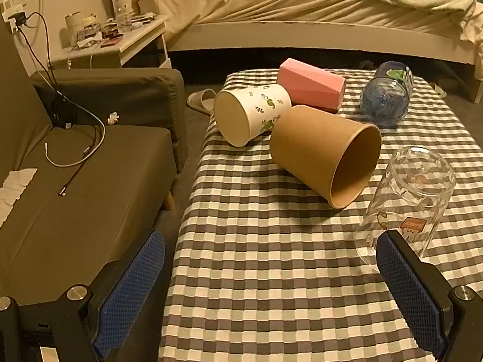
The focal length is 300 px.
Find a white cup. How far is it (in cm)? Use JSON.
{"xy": [249, 114], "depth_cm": 33.5}
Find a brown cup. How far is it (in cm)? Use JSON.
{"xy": [323, 153], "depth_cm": 25.7}
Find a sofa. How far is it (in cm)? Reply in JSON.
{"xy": [17, 159], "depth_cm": 65.8}
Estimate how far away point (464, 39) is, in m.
1.26
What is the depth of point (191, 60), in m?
1.70
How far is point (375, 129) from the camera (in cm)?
27.4
